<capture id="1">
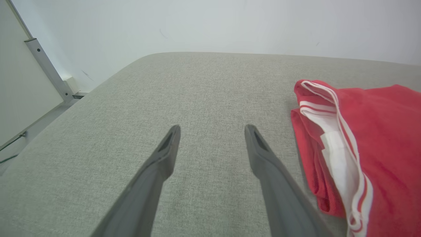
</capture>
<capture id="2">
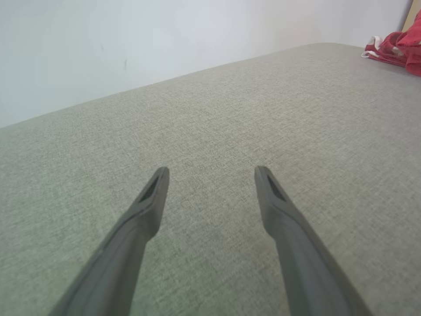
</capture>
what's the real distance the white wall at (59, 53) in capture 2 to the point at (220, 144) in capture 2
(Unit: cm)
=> Around 40.6 cm, point to point.
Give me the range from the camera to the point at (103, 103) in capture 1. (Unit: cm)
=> 28.1 cm.
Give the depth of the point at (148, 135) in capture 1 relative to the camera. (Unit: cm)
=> The camera is 21.2 cm from the point at (148, 135) in capture 1.
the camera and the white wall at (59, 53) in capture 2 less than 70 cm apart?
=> Yep.
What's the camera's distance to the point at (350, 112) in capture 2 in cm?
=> Its depth is about 20.0 cm.
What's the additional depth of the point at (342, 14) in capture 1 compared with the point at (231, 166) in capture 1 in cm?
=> Around 33.0 cm, I think.
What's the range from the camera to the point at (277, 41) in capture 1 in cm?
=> It's about 59.1 cm away.
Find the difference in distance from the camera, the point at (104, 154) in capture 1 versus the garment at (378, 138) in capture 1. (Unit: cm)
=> Depth difference is 4.4 cm.
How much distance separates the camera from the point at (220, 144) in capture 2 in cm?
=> It's roughly 16.8 cm from the lens.
